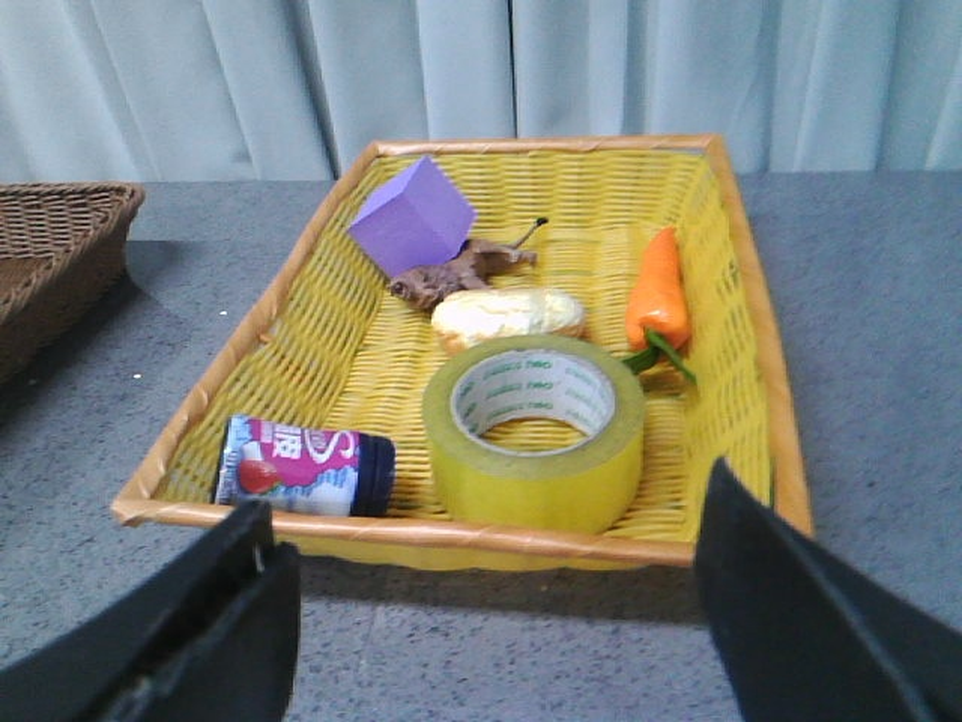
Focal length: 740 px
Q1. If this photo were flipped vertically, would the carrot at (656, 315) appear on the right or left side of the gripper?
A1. Right.

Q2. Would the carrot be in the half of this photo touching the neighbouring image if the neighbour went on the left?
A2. No.

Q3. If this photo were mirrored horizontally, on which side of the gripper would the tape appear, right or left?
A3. Left.

